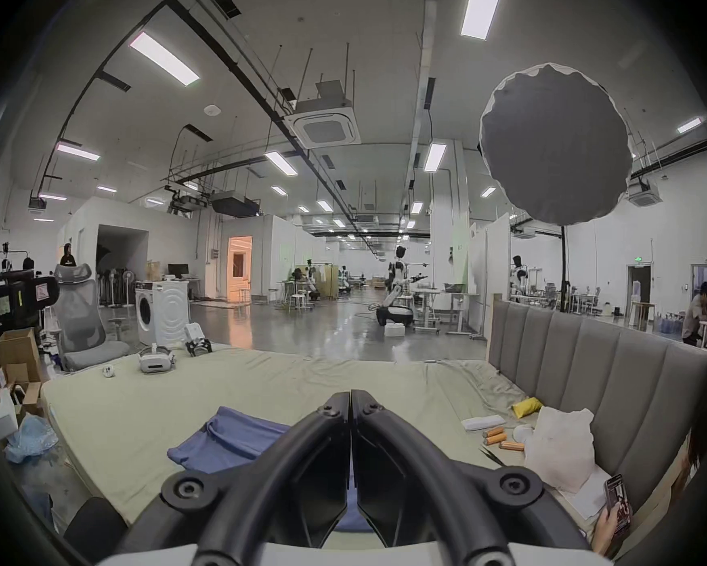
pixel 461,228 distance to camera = 408.2 cm
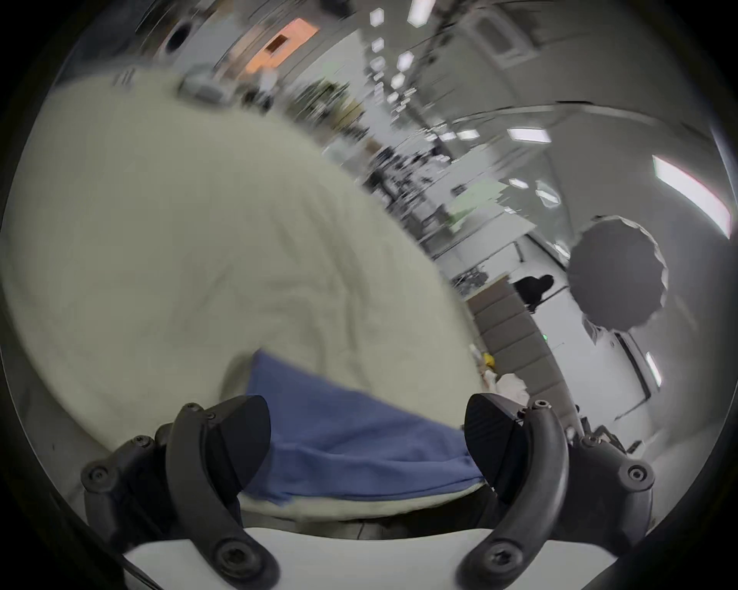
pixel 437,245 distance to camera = 408.3 cm
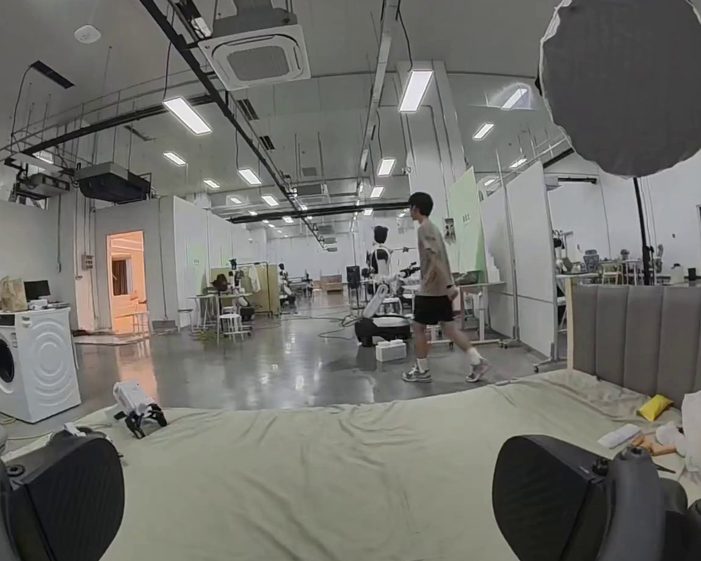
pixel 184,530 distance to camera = 51.1 cm
